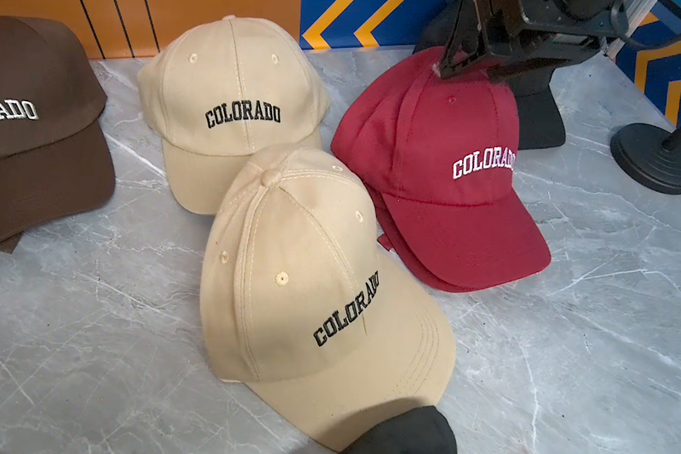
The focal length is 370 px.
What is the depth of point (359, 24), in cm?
57.2
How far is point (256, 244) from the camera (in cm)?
26.4
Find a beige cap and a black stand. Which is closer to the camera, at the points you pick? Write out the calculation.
Beige cap: at (234, 94), depth ≈ 37.1 cm
Black stand: at (655, 158), depth ≈ 48.8 cm
Compare the depths: 37.1 < 48.8
Answer: beige cap
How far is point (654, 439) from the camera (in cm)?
32.9
